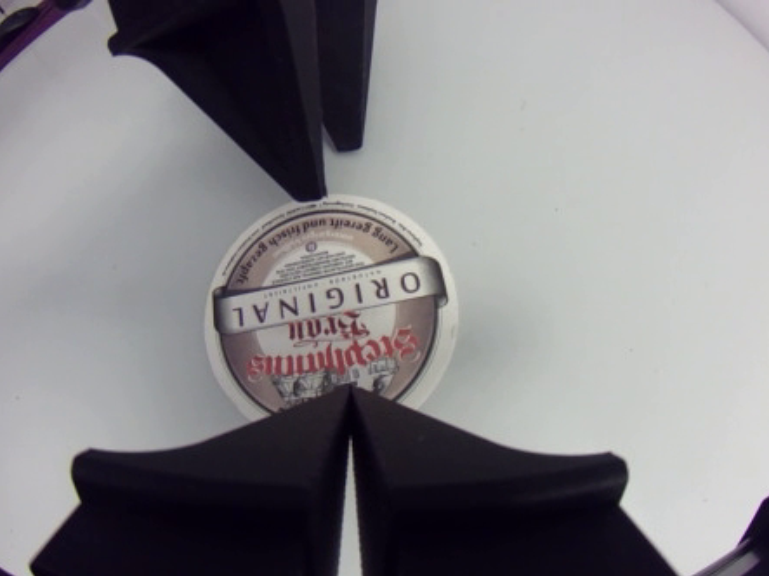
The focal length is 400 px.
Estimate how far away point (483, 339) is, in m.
0.140
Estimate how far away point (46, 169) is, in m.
0.206
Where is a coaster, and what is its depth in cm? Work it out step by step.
Pixel: (332, 313)
Edges: (207, 314), (453, 295)
Size in the image = sqrt((453 - 207)^2 + (314 - 295)^2) = 247 px
Physical size: about 9.7 cm
Depth = focal length * physical size / size in the image = 400 * 9.7 / 247 = 15.7 cm
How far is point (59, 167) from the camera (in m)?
0.203
